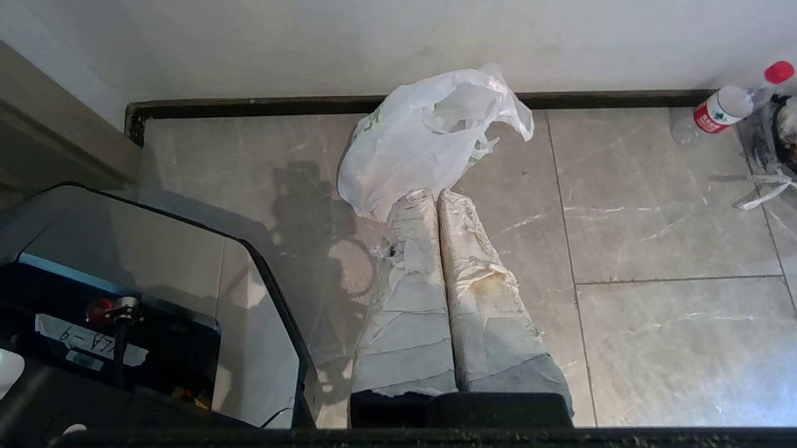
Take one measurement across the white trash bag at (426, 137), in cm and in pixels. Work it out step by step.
Actual span ≈ 15.6 cm
Edge pixels: (396, 89), (454, 183)
Span in pixels = sqrt((454 - 396)^2 + (183 - 89)^2) = 110 px
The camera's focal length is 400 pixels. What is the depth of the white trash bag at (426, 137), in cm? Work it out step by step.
Distance = focal length * actual span / span in pixels = 400 * 15.6 / 110 = 56.7 cm
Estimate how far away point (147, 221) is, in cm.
48.0
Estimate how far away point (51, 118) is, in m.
0.571
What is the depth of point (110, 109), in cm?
72.1
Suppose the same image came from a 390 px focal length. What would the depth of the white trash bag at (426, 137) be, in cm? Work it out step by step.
Distance = focal length * actual span / span in pixels = 390 * 15.6 / 110 = 55.3 cm
